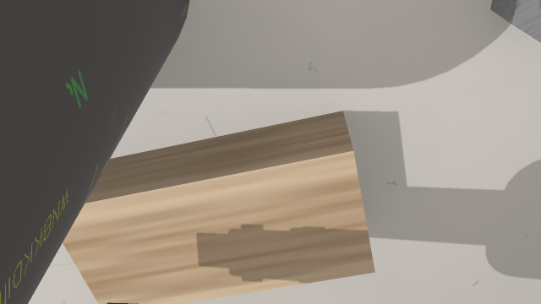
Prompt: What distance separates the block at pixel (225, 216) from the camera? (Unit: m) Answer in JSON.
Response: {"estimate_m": 0.132}

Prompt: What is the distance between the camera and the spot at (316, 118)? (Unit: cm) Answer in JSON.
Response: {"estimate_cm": 14.0}

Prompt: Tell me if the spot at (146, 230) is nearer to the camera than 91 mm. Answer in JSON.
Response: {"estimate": false}

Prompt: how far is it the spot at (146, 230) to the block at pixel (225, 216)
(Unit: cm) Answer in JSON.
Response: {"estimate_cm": 2.2}

